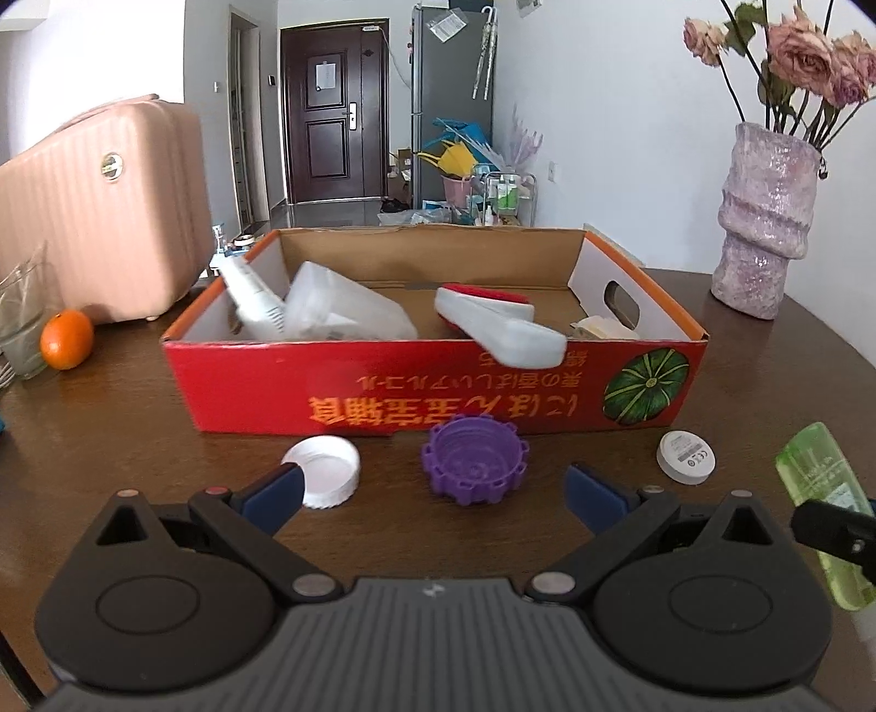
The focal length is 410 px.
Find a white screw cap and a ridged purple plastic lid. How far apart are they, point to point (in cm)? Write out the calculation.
White screw cap: pixel (323, 470), depth: about 20.4 cm
Ridged purple plastic lid: pixel (473, 466), depth: about 20.4 cm
Difference across the image: about 7.8 cm
Depth difference = 20.4 - 20.4 = 0.0 cm
Total distance = sqrt(difference across the image^2 + depth difference^2) = sqrt(7.8^2 + 0.0^2) = 7.8 cm
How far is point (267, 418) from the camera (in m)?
0.230
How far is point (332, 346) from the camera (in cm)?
20.0
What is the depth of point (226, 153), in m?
2.593
